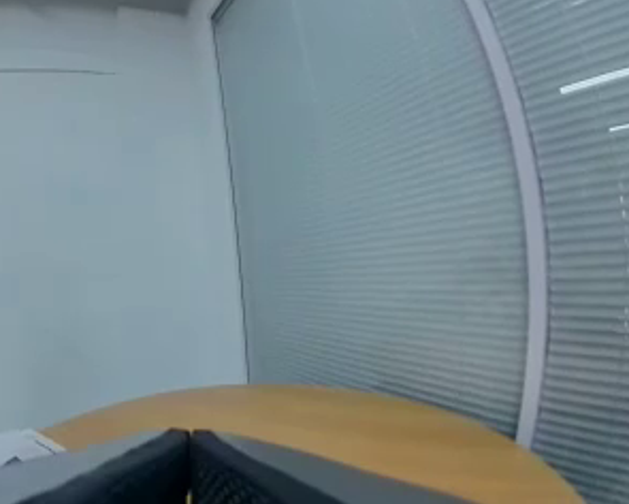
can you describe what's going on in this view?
a curved wooden table sits in front of a plain pale wall and large glass panels with closed horizontal blinds. the black gripper pokes in at the bottom, and there's a bit of something white at the lower left. a couple of bright light reflections show on the glass at the right.
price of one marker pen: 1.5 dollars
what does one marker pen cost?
one marker pen costs 1.5 dollars.
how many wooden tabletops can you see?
just one
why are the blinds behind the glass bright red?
they're not red, they're grey
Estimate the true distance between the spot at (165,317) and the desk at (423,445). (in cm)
124
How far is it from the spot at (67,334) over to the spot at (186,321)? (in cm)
58
